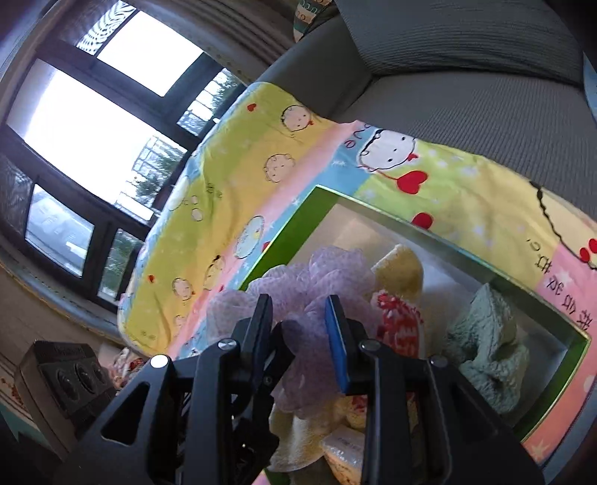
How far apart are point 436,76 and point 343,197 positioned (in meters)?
0.379

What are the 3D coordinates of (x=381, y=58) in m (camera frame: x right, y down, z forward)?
(0.188, -0.428, 0.373)

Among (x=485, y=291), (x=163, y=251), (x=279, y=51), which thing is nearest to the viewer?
(x=485, y=291)

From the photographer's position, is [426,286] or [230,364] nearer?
[230,364]

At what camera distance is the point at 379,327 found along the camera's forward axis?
0.113 metres

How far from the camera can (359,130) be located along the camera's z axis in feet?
1.172

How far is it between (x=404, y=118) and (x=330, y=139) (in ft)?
0.518

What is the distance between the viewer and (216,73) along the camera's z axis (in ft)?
2.827

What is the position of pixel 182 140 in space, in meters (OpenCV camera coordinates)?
(-0.594, -0.527, 0.965)

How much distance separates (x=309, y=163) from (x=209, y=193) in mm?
258

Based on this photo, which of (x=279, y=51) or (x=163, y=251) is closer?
(x=163, y=251)

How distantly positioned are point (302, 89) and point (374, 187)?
36.1 cm

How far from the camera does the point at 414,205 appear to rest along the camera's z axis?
219 millimetres

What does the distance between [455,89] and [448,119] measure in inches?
3.65

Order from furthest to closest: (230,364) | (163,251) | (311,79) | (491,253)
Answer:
(163,251) > (311,79) > (491,253) > (230,364)

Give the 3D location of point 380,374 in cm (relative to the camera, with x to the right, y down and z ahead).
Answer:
(2.6, 4.1, 6.2)

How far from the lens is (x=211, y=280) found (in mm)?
509

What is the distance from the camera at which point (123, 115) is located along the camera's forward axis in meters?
0.780

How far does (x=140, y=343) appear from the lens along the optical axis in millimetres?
609

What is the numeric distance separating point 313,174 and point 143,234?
112.1 centimetres

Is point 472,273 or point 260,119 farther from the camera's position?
point 260,119

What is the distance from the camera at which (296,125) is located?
477 millimetres

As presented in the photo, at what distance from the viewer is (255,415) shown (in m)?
0.068
